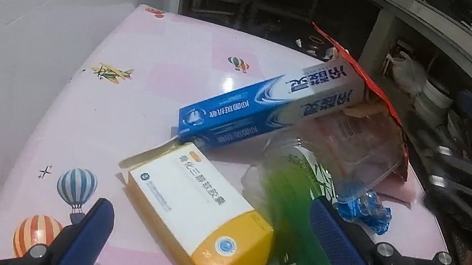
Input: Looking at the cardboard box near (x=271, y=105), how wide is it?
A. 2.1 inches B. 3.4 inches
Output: A. 2.1 inches
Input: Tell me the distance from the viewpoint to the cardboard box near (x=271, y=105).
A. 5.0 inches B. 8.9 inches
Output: B. 8.9 inches
